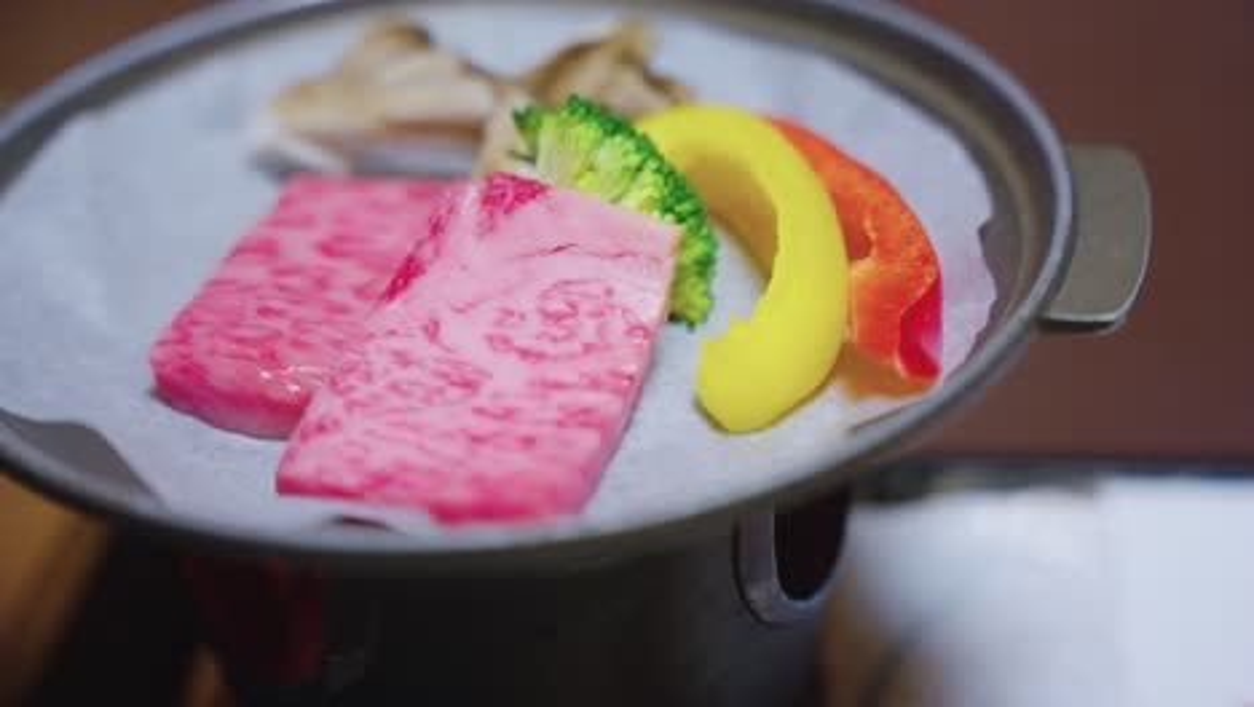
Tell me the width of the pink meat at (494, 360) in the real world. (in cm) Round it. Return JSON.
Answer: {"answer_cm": 5}
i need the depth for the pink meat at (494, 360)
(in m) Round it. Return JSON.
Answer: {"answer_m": 0.35}
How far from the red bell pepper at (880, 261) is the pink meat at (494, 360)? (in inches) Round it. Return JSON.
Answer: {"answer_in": 3}
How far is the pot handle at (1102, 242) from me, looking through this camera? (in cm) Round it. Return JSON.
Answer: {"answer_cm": 35}
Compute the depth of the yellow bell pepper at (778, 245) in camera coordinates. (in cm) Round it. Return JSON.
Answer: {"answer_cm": 36}
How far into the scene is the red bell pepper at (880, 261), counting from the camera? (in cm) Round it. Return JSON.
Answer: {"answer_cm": 37}
